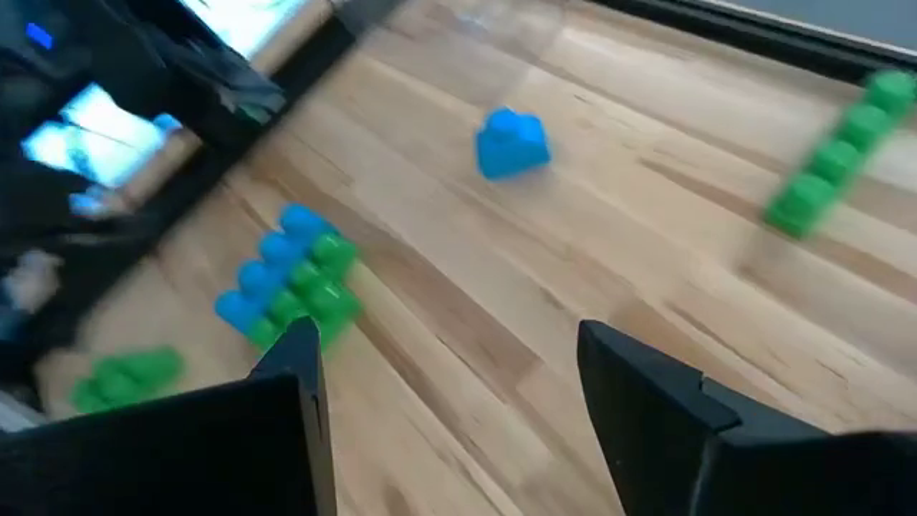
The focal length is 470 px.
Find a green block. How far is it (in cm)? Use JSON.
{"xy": [794, 212], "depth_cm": 31.0}
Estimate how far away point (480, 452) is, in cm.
34.0
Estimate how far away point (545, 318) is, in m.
0.36
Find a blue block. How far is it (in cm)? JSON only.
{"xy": [513, 151], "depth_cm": 40.6}
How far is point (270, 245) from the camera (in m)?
0.42
